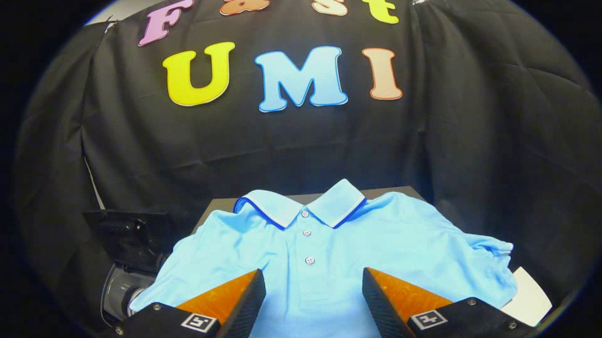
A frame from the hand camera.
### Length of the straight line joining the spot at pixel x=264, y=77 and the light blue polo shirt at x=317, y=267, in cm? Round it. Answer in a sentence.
The straight-line distance between the spot at pixel x=264, y=77 and the light blue polo shirt at x=317, y=267 is 79 cm.

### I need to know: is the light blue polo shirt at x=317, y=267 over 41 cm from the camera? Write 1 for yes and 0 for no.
0

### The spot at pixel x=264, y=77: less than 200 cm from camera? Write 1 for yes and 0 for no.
1

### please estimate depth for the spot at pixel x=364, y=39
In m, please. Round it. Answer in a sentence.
From where the picture was taken, the spot at pixel x=364, y=39 is about 0.73 m away.

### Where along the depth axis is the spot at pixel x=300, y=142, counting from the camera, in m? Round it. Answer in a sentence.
In camera coordinates, the spot at pixel x=300, y=142 has a depth of 0.83 m.

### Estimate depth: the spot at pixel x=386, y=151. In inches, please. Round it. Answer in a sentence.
Along the camera's viewing axis, the spot at pixel x=386, y=151 is 35 in out.

